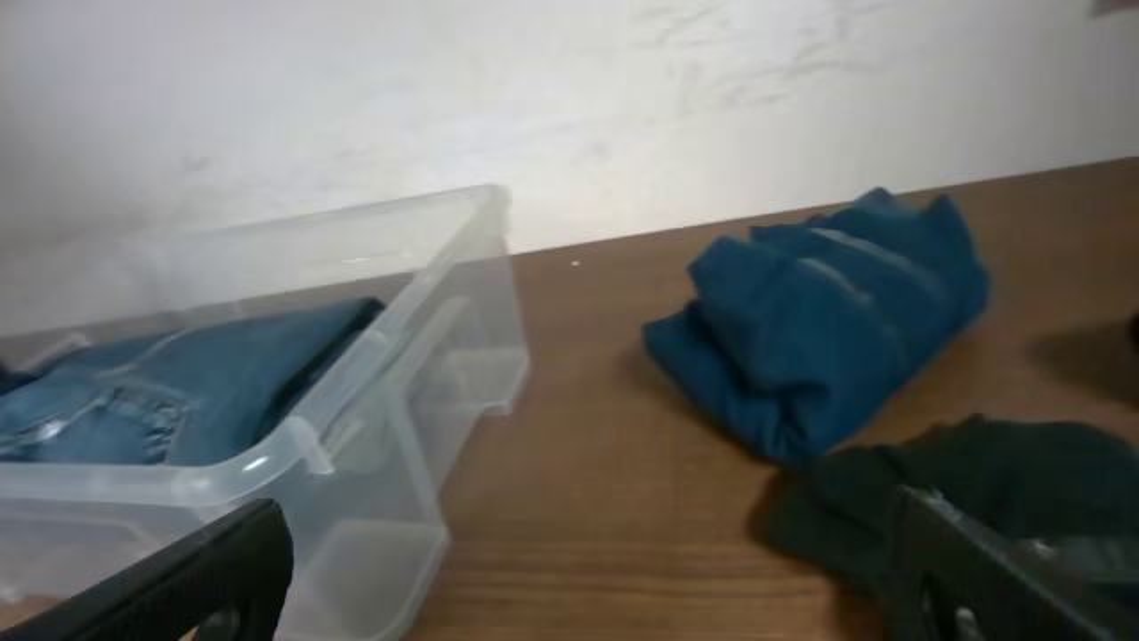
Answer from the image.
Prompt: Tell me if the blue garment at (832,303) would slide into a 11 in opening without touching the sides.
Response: Yes

